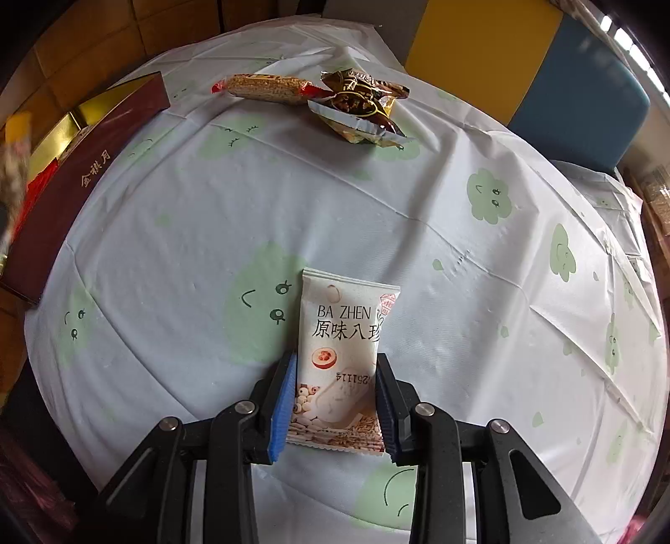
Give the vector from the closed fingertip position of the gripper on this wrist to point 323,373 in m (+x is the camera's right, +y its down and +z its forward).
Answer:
(-0.005, -0.001, -0.021)

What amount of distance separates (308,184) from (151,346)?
5.42 inches

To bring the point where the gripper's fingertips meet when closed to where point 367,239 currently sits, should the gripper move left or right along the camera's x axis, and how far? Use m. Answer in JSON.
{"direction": "right", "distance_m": 0.019}

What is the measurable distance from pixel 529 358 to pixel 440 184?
14.1 centimetres

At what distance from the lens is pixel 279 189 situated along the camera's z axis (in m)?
0.154

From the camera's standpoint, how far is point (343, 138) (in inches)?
6.98

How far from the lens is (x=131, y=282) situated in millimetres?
123

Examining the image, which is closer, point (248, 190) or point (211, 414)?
point (211, 414)

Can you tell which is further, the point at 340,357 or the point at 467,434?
the point at 340,357

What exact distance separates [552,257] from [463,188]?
10.2cm

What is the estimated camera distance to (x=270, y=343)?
4.81 inches

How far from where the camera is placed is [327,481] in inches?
3.92

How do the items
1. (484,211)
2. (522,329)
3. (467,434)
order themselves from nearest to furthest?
(467,434)
(522,329)
(484,211)

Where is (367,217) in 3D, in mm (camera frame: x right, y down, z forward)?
(21, -46, 153)

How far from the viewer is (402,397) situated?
0.083 meters

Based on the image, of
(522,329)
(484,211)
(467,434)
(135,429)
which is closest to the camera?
(467,434)

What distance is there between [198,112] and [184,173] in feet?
0.331

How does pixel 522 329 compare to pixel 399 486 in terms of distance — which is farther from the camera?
pixel 522 329

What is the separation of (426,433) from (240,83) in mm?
284

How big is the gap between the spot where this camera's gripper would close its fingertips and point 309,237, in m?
0.071

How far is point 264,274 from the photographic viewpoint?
13.4 cm

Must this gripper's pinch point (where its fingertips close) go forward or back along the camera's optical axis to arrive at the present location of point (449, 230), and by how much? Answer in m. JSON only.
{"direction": "forward", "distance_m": 0.027}

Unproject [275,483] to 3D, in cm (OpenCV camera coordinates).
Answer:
(-2.8, 9.2, 9.6)

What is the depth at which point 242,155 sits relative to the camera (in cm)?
16.3

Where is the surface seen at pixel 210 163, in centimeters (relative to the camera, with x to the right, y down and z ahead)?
(-9.2, -9.6, 15.9)

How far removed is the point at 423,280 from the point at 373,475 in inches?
4.30

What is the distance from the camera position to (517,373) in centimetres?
12.7
